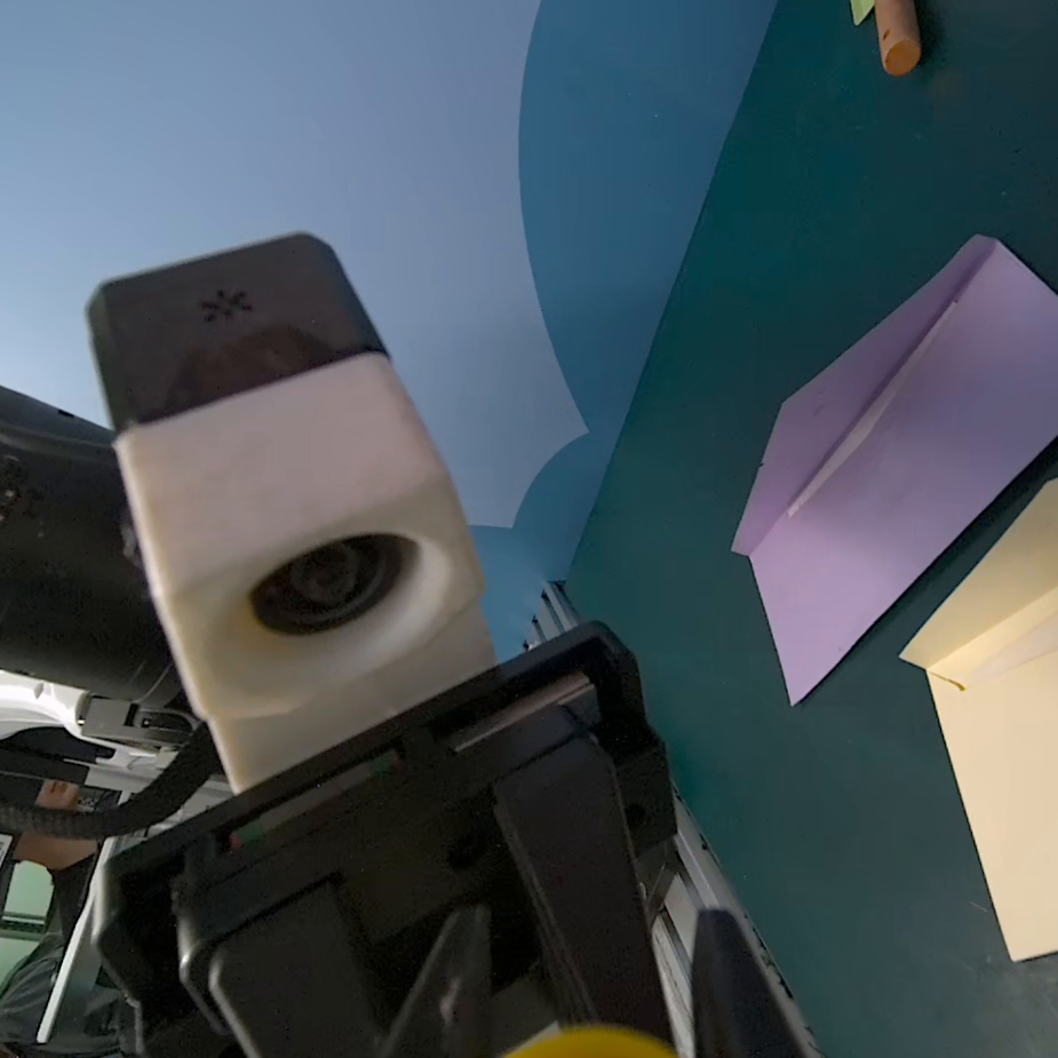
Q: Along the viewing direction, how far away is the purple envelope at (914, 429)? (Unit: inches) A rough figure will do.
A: 16 inches
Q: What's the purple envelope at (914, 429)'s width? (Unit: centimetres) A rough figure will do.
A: 11 centimetres
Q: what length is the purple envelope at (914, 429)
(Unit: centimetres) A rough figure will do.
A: 21 centimetres
